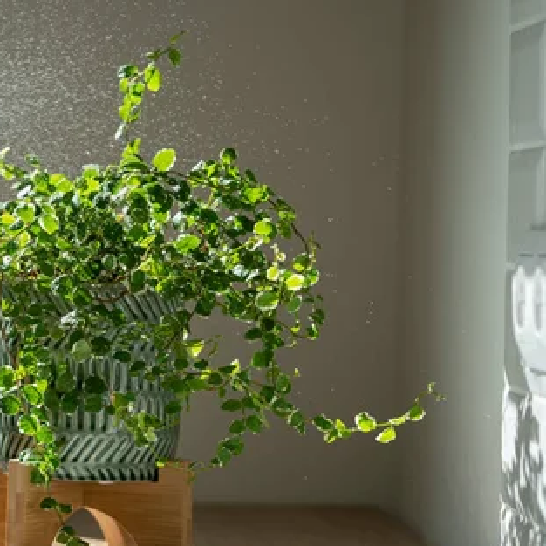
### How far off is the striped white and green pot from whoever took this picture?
1.31 metres

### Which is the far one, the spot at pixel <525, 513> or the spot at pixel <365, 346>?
the spot at pixel <365, 346>

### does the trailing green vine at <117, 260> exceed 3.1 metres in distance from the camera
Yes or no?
no

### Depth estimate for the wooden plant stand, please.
1.35 metres

